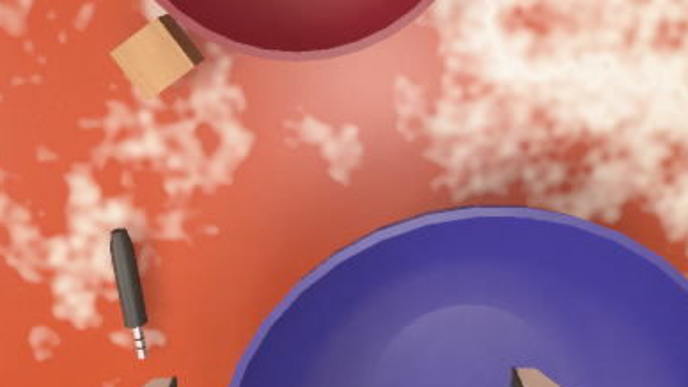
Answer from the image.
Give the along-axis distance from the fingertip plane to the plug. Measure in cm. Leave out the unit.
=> 10.6
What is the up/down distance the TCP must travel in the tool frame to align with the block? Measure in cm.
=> up 6.3
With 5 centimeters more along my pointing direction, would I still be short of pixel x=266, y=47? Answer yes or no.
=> yes
